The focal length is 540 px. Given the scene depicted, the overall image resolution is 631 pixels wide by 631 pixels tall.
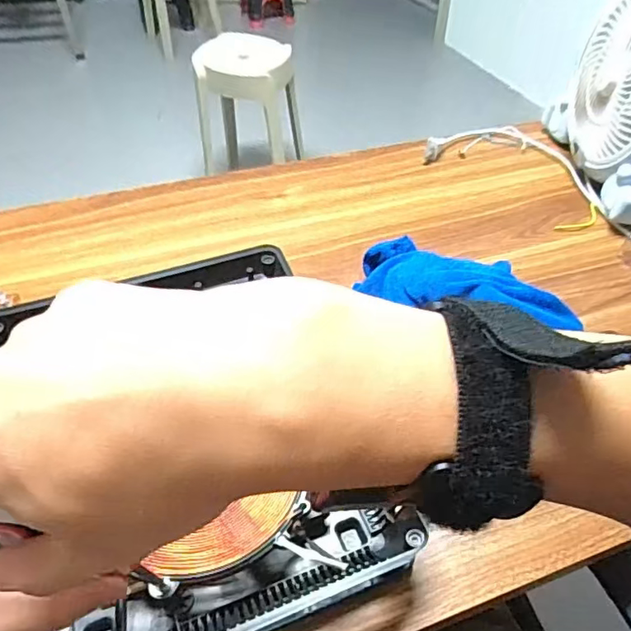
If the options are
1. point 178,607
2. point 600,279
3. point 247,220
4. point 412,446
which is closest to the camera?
point 412,446

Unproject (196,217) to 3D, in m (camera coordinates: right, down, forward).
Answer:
(-0.141, -0.114, 0.696)

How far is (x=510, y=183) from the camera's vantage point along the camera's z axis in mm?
748

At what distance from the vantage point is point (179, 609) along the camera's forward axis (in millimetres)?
353

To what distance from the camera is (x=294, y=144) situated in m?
1.989

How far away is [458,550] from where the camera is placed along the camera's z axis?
15.25 inches

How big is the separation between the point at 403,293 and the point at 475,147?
378 mm

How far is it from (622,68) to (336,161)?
1.209ft

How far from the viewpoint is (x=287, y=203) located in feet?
2.363

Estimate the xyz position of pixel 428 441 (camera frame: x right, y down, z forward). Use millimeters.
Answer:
(28, 31, 130)

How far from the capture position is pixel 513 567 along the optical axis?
0.377 m

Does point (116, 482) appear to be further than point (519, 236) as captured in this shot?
No

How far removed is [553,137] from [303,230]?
1.417 feet

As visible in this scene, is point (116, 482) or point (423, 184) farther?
point (423, 184)

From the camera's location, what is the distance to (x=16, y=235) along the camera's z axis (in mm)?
677

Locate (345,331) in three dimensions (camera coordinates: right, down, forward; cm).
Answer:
(0.8, 0.4, 13.6)

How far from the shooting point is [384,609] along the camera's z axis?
36.5 centimetres

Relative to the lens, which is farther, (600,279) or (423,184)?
(423,184)

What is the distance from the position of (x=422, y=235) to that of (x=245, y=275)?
0.763ft

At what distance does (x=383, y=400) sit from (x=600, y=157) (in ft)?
2.326

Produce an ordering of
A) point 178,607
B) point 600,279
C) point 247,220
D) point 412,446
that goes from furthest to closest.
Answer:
point 247,220, point 600,279, point 178,607, point 412,446

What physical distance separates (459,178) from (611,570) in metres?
0.522

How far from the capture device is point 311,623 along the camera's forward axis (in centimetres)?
35.6
